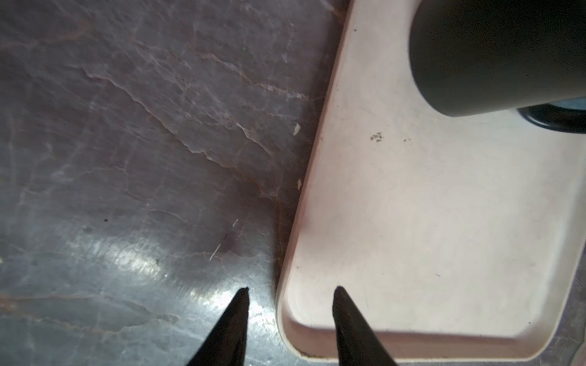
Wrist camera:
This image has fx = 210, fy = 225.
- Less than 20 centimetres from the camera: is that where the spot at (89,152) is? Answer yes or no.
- yes
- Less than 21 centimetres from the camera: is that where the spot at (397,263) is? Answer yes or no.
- yes
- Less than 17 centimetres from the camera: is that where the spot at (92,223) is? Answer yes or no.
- yes
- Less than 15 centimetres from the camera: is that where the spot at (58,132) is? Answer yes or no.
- yes
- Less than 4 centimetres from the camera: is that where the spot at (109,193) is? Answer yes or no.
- no
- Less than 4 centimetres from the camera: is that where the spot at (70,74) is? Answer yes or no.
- no
